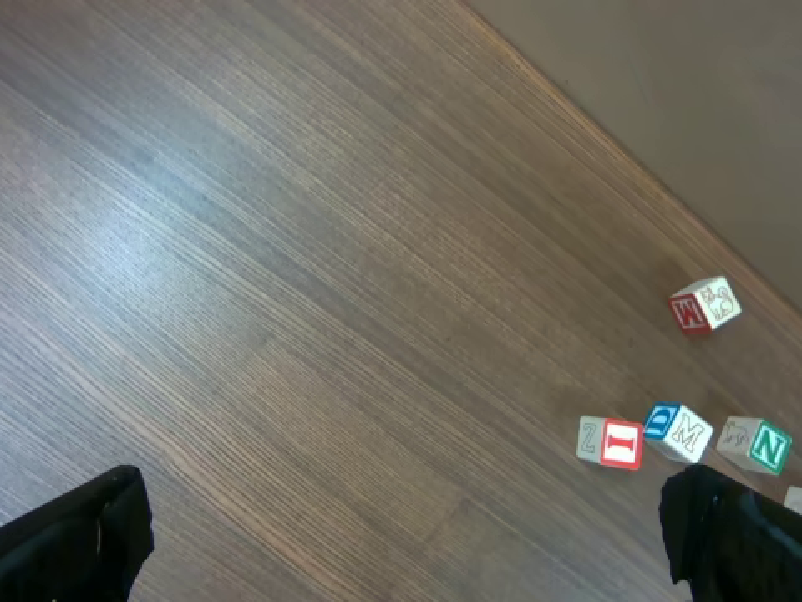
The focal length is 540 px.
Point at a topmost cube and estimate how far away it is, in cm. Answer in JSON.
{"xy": [705, 306], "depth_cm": 38.6}
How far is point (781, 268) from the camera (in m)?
0.420
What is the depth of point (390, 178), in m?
0.380
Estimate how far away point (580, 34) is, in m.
0.375
